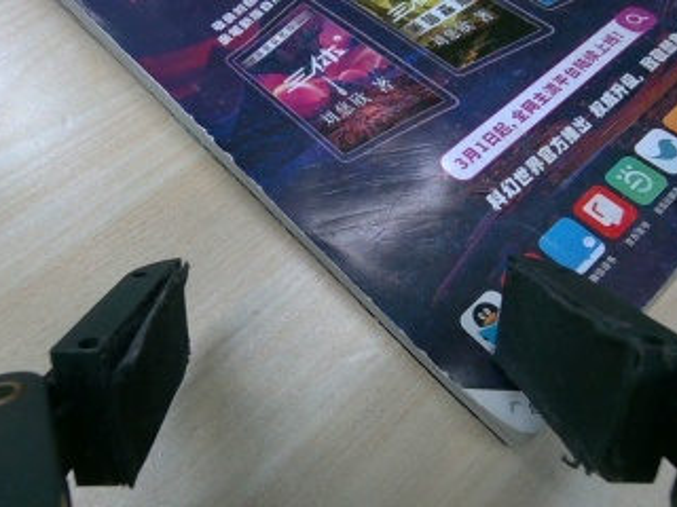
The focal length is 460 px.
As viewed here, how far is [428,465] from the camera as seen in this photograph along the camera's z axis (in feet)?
0.339

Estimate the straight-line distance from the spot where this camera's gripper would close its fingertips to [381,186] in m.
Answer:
0.031

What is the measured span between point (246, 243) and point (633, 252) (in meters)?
0.100

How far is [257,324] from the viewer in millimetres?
116

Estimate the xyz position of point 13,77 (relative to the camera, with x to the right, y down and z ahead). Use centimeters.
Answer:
(-11.3, -6.2, 15.2)

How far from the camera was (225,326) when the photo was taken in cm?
11.6

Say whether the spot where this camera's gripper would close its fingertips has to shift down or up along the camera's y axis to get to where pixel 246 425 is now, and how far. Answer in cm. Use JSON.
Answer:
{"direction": "down", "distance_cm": 3.3}

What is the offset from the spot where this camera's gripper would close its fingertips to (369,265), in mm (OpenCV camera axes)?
(6, -5, 3)

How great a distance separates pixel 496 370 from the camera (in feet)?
0.351

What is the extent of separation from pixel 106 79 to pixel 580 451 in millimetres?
168

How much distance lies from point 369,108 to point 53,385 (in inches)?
4.34

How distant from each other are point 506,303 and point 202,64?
0.385ft

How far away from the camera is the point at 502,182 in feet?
0.421

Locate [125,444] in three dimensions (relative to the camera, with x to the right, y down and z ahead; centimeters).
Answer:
(-3.1, 2.8, 6.5)

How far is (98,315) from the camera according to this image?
0.229ft

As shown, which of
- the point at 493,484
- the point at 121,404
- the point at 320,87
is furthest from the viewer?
the point at 320,87

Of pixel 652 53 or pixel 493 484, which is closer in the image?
pixel 493 484

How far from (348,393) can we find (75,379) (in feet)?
0.210

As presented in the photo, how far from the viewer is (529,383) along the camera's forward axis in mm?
84

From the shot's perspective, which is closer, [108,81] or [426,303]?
[426,303]

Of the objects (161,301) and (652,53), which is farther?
(652,53)

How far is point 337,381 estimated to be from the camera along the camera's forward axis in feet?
0.363

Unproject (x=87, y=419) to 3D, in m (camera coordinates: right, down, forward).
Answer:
(-0.036, 0.024, 0.062)

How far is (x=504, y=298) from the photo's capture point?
0.297ft

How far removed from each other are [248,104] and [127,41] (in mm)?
51

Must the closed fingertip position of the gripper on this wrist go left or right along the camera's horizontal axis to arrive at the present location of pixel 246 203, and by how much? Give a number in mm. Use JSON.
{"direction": "left", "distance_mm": 28}

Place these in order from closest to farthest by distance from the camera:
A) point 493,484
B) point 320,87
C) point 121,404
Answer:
point 121,404 → point 493,484 → point 320,87
